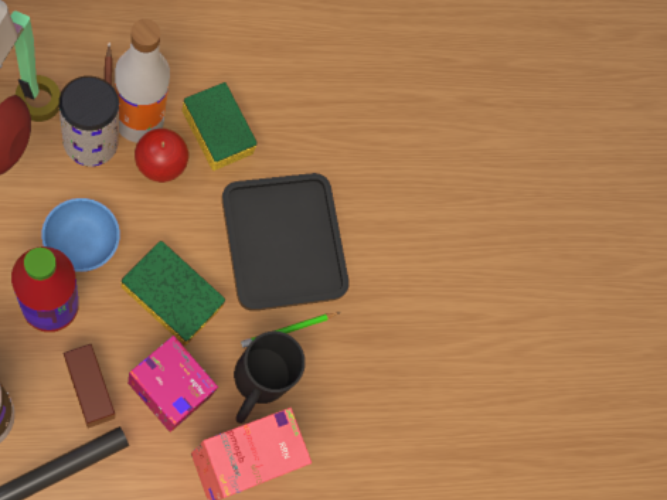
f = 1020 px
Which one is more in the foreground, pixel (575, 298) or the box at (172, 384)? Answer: The box at (172, 384).
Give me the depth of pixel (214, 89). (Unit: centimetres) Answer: 124 cm.
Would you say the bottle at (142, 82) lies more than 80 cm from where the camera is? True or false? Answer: True.
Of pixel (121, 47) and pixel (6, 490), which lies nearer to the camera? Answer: Pixel (6, 490).
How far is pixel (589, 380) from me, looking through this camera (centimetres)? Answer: 128 cm.
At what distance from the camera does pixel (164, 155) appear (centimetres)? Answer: 118 cm.
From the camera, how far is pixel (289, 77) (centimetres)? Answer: 131 cm.
